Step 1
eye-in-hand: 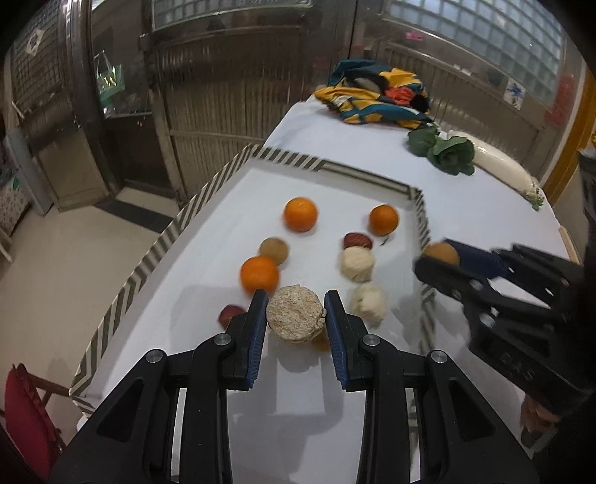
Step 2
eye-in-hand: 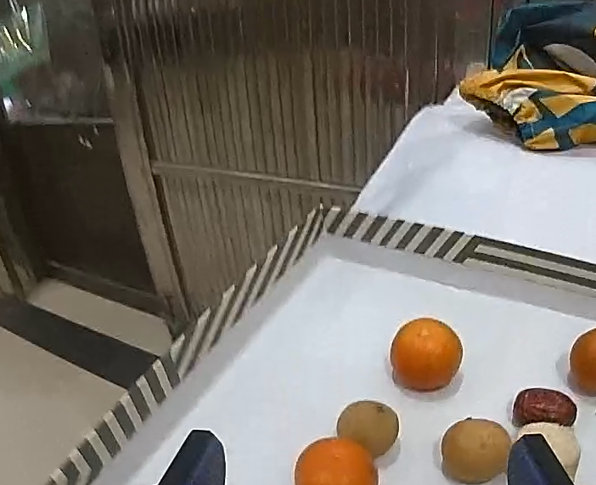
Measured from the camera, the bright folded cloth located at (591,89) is 46.5 cm away.
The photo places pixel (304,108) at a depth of 87.3 cm.
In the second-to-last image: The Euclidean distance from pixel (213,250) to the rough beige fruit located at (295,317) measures 12.8 cm.
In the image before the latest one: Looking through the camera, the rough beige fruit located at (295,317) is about 10.9 cm away.
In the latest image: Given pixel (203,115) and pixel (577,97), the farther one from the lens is pixel (203,115).
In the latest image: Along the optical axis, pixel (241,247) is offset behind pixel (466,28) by 45.6 cm.
